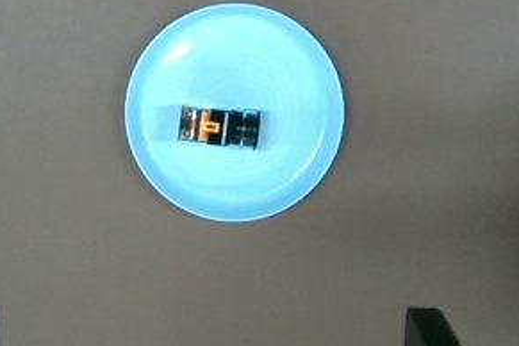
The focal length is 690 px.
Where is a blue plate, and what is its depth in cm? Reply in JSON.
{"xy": [225, 57], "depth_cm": 60.2}
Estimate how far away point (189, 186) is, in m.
0.60
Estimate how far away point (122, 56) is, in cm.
60.7
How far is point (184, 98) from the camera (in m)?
0.60
